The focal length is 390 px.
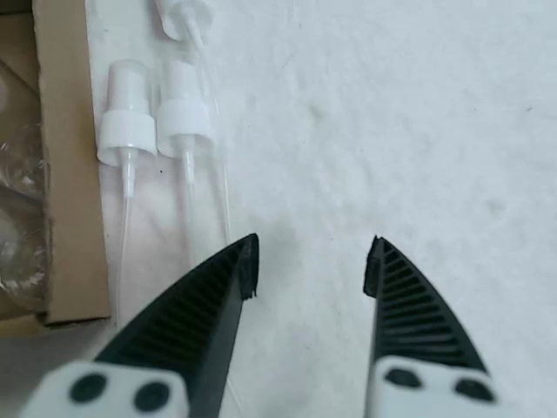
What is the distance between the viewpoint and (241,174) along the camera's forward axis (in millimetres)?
185

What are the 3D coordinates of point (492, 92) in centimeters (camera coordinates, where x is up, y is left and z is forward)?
(5.9, -10.4, 19.9)

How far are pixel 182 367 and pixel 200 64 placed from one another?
155mm

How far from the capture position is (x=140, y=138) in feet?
0.54

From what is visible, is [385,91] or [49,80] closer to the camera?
[49,80]

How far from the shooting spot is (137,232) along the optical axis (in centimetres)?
17.7

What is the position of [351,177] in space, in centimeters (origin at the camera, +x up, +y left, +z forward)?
(1.5, -3.1, 18.5)

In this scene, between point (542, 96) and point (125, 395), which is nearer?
point (125, 395)

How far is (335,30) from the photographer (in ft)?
0.67

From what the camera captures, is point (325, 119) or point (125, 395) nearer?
point (125, 395)

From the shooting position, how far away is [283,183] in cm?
18.4

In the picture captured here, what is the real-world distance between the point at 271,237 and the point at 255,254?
0.04 meters

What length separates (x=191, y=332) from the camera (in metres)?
0.09

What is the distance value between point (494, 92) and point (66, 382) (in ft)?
0.70

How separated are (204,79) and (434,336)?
156mm

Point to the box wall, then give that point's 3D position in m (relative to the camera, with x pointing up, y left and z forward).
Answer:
(65,174), at (0.012, 0.078, 0.140)

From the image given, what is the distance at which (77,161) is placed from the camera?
0.15 m

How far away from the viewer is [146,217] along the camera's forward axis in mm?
179
